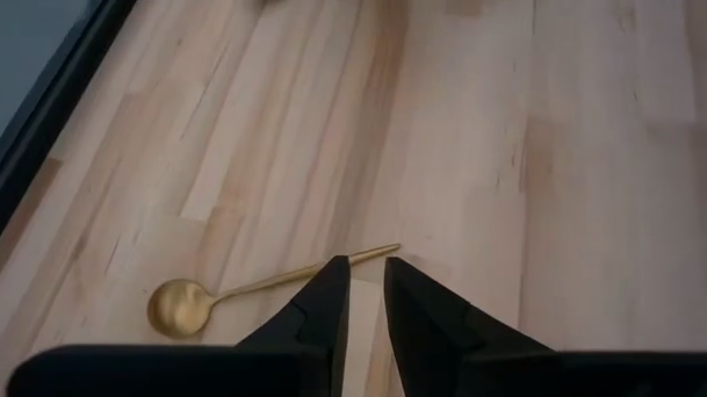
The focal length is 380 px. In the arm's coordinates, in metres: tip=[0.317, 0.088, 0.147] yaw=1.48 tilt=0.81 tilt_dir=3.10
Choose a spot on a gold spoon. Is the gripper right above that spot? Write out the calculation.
Gold spoon: pixel (267, 282)
Going straight down, the gripper lands at: (367, 344)
Error right in the image: about -0.070 m
Error up in the image: about 0.042 m
Image right, in the arm's axes = (cos(yaw), sin(yaw)) = (cos(1.48), sin(1.48)) = (0.091, 0.996)
Image up, in the arm's axes = (-sin(yaw), cos(yaw)) = (-0.996, 0.091)
Move = error right * image right + error up * image up = -0.070 * (0.091, 0.996) + 0.042 * (-0.996, 0.091) = (-0.048, -0.066) m
New position = tip + move = (0.317, 0.088) + (-0.048, -0.066) = (0.269, 0.022) m
Distance to move = sqrt((-0.048)^2 + (-0.066)^2) = 0.082 m
Lined up (within 0.02 m)? 0.082 >= 0.02, so no
